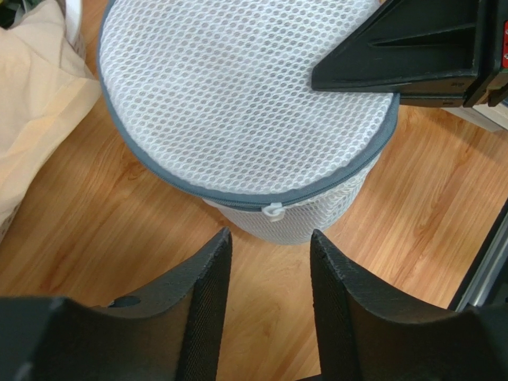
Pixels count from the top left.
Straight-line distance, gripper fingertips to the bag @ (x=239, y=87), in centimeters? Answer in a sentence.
Right now, the bag @ (x=239, y=87) is 8.8 cm from the gripper tips.
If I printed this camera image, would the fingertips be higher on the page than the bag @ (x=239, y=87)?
No.
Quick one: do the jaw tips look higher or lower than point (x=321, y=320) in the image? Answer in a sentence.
In the image, the jaw tips appear higher than point (x=321, y=320).
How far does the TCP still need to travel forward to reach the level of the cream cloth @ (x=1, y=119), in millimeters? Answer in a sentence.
Along the gripper's pointing direction, the cream cloth @ (x=1, y=119) lies ahead of the fingertips by 92 mm.
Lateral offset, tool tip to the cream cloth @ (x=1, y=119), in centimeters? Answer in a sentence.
The TCP must translate sideways to align with the cream cloth @ (x=1, y=119), by 17.2 cm left.
